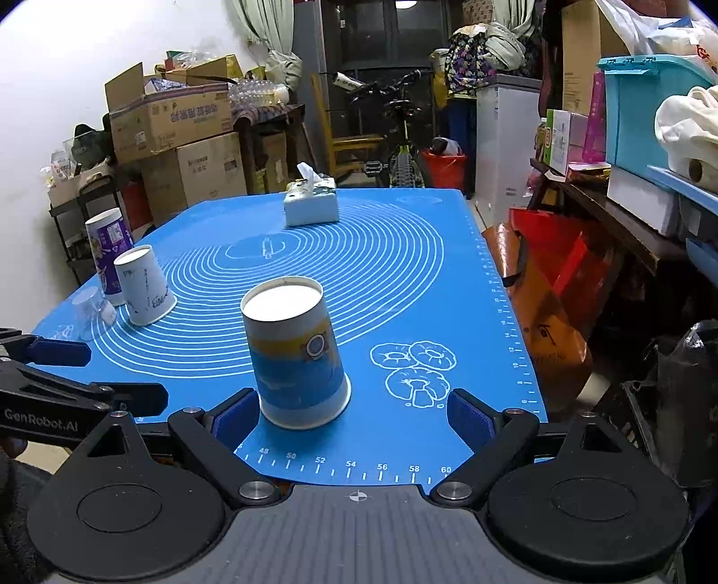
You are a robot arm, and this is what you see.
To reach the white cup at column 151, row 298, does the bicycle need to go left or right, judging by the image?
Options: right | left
left
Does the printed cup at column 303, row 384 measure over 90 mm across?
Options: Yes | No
No
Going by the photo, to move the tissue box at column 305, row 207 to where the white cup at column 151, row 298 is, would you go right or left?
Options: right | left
left
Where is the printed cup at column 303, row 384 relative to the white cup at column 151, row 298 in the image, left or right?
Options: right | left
right
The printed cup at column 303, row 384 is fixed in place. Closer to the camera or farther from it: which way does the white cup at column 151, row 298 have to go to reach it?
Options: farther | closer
closer
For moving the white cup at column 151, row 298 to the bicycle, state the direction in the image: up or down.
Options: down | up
up
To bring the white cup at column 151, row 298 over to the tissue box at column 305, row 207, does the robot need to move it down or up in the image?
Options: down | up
up
